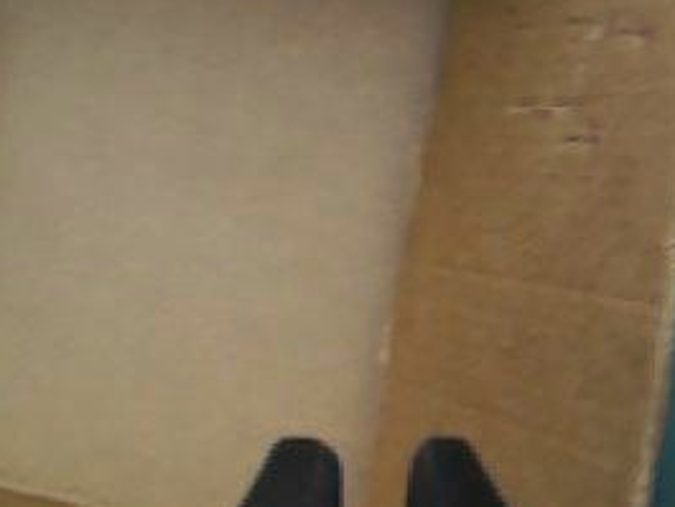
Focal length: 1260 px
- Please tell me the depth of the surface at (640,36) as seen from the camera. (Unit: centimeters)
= 23.6
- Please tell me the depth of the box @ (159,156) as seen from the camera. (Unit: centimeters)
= 35.8
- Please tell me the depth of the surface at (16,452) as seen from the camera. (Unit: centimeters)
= 35.8
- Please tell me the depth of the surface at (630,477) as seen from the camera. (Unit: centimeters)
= 21.8
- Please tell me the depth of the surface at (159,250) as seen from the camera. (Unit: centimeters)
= 35.6
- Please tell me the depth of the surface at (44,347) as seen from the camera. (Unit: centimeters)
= 35.9
